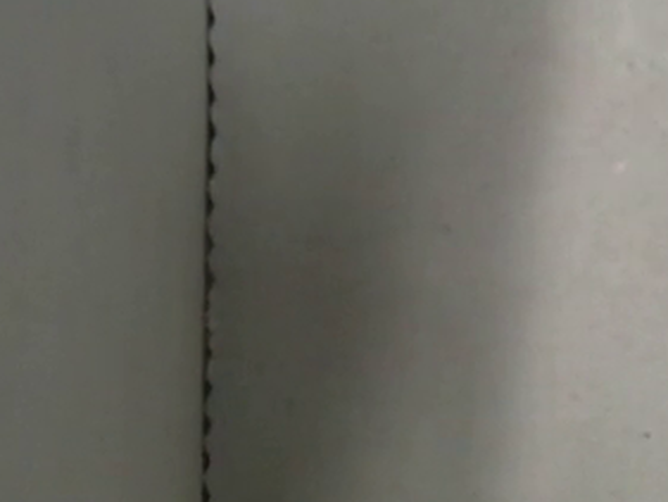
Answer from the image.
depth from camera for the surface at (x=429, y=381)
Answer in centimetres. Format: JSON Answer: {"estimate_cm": 5.9}
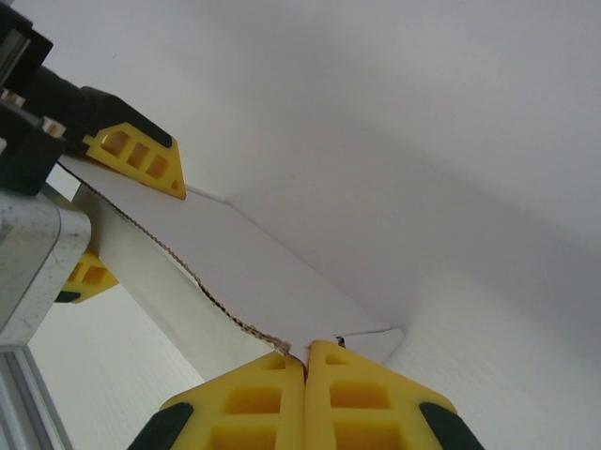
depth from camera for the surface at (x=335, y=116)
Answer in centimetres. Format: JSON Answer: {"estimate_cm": 24.7}
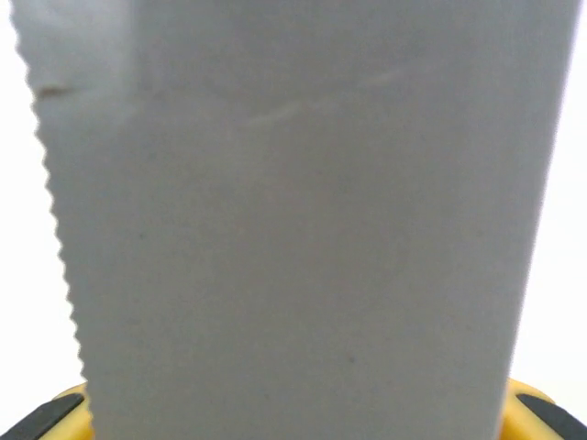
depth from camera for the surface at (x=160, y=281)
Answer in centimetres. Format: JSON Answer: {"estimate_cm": 5.2}
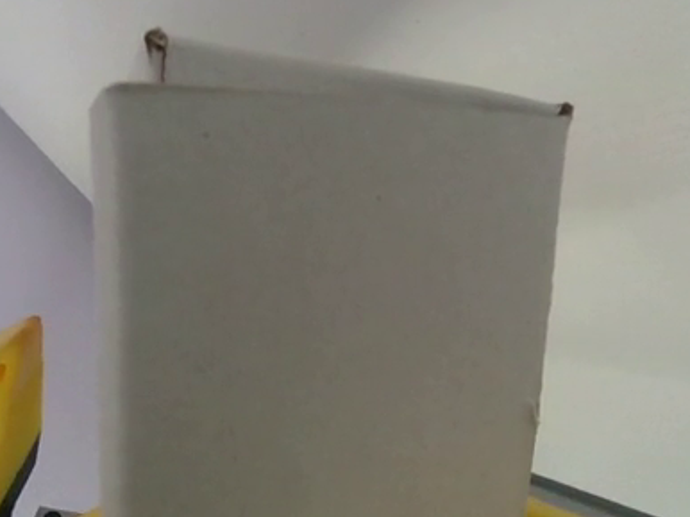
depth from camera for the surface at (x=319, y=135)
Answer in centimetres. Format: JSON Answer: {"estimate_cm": 5.7}
